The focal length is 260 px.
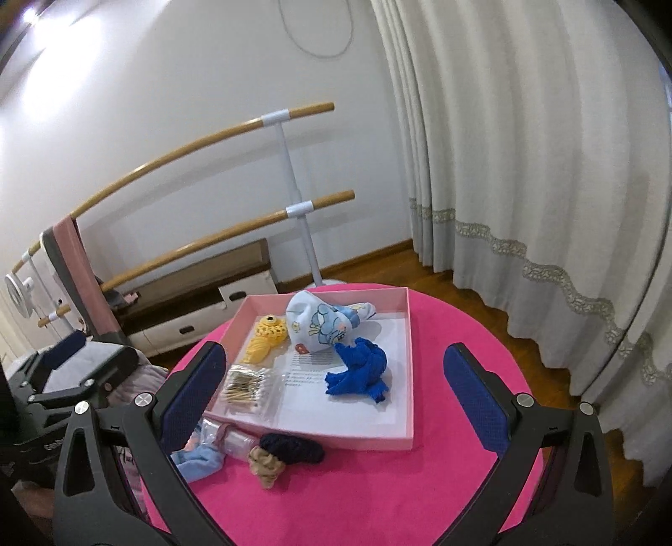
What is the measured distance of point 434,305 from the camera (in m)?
0.40

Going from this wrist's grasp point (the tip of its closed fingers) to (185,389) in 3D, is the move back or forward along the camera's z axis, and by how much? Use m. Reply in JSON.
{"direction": "back", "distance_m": 0.056}

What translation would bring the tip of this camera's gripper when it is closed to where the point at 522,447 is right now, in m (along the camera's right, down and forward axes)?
(0.050, 0.011, -0.085)

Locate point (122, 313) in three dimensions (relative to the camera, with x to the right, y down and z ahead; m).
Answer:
(-1.229, 0.240, 1.135)

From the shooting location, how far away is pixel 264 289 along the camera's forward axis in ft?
4.30

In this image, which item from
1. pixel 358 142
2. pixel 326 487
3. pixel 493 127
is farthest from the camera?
pixel 358 142

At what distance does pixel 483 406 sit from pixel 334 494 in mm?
225

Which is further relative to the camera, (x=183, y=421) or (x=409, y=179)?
(x=409, y=179)

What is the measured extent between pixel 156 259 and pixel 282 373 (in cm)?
111.2

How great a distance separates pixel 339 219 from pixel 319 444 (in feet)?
4.92

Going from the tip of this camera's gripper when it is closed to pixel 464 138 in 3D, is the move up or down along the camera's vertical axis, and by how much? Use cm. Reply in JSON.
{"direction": "up", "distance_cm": 60.9}

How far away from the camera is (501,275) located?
1026 millimetres

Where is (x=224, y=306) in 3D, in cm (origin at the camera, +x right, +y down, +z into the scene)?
(-57.7, 18.2, 128.2)

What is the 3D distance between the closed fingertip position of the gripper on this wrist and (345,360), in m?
0.18

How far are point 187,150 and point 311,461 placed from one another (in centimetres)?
120.4

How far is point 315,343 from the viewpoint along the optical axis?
0.34m

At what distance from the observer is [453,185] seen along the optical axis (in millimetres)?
1176

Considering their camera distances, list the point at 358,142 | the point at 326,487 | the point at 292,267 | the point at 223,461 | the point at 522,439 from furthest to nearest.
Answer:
the point at 292,267, the point at 358,142, the point at 223,461, the point at 326,487, the point at 522,439

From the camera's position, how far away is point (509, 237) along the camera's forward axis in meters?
0.91

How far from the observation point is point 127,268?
1.31 metres

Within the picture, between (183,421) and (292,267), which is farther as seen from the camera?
(292,267)

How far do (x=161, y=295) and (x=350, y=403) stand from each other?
52.41 inches

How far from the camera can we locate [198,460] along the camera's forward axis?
8.56 inches

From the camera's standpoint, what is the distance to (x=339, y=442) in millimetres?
226

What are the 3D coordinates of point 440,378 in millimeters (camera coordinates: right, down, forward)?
(134, 133, 287)

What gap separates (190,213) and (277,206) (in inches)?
20.51
